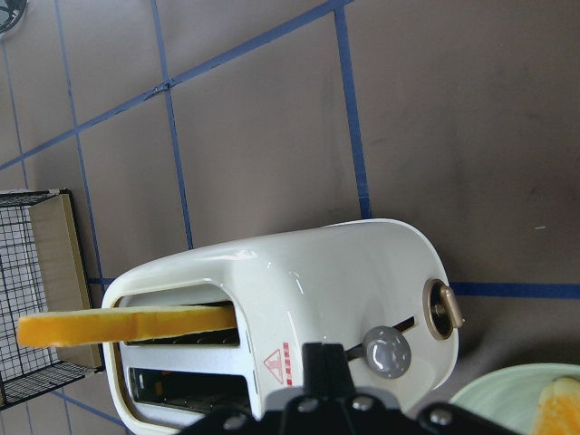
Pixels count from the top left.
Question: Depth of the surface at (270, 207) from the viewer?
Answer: 42.1 centimetres

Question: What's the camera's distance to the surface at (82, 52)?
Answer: 61.6 centimetres

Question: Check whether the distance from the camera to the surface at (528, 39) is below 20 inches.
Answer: yes

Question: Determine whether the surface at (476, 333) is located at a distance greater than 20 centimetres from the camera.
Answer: yes

